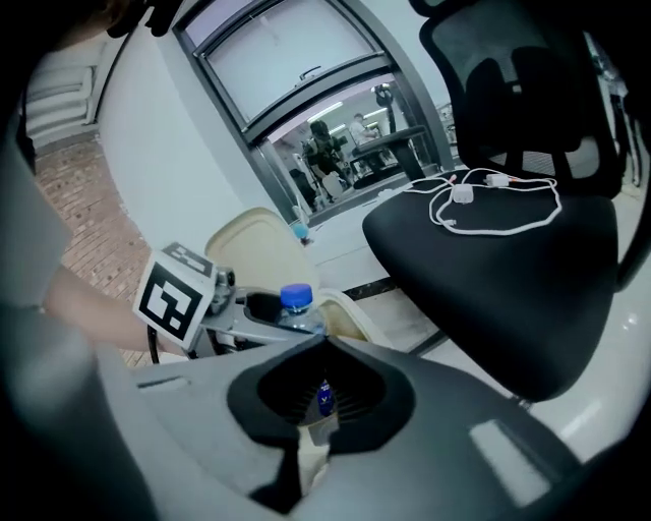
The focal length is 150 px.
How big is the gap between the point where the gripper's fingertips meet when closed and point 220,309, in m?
0.10

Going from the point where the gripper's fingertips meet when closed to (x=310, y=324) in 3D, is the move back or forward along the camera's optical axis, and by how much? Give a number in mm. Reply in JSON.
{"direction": "forward", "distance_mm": 62}

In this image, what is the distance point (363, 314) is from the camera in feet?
0.81

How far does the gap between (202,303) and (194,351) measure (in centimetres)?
5.6

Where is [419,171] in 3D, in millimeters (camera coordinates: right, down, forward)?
(293, -281, 405)

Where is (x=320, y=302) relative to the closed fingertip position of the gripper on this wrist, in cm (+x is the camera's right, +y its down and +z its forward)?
(-0.7, 4.2, 22.8)

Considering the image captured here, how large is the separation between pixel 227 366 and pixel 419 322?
667mm

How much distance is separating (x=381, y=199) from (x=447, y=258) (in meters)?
0.63

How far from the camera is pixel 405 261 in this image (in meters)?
0.24

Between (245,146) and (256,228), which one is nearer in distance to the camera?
(256,228)

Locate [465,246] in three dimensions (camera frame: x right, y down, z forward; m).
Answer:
(0.194, -0.019, 0.173)

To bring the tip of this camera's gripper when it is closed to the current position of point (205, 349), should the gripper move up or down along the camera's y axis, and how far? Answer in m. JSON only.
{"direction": "down", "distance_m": 0.029}

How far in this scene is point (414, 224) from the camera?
28.4 cm

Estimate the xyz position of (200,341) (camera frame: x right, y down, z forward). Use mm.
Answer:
(-113, 73, 105)

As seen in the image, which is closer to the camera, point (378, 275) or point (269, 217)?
point (269, 217)

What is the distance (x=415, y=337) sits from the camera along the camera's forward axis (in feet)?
1.64

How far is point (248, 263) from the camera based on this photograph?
298mm

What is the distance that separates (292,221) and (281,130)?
20.86 inches

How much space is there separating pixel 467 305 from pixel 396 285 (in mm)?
621

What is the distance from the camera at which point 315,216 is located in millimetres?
895

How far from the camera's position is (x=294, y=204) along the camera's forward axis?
2.945 ft

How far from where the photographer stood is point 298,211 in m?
0.67

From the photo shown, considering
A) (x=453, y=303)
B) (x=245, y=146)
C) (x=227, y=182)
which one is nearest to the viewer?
(x=453, y=303)

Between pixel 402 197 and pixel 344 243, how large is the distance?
12.07 inches

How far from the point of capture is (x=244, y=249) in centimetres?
29.0

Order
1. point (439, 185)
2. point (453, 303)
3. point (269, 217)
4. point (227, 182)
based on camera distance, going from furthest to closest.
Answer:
point (227, 182) → point (439, 185) → point (269, 217) → point (453, 303)

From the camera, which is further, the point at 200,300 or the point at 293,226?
the point at 293,226
